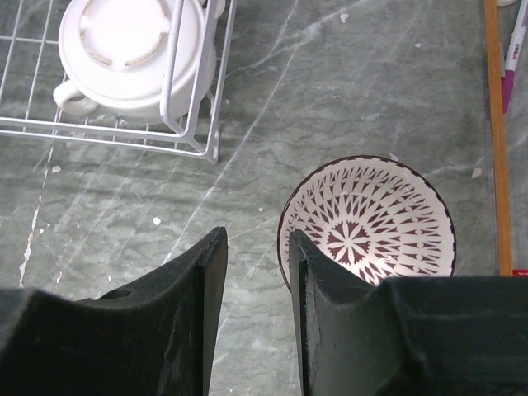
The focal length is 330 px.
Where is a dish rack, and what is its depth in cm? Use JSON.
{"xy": [190, 136], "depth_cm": 20.6}
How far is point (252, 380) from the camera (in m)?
0.285
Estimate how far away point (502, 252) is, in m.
0.262
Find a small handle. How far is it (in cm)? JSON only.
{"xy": [67, 91], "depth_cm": 23.1}
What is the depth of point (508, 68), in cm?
29.3
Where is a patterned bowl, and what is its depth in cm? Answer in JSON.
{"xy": [373, 214], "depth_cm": 24.7}
